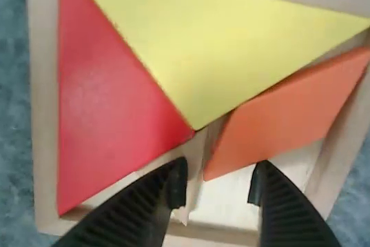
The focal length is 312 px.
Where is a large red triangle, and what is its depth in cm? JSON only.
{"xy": [103, 116], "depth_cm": 14.3}
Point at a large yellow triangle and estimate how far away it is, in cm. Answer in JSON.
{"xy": [212, 47], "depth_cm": 12.4}
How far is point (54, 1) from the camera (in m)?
0.12
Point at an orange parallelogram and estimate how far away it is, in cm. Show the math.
Position in the image: (288, 116)
Opposite edges: (204, 165), (363, 74)
Span in the image = sqrt((363 - 204)^2 + (165 - 74)^2) = 183 px
True span: about 7.7 cm
Distance from the camera = focal length * true span / span in the image = 312 * 7.7 / 183 = 13.1 cm
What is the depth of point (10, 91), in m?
0.15
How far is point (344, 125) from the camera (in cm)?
13.4
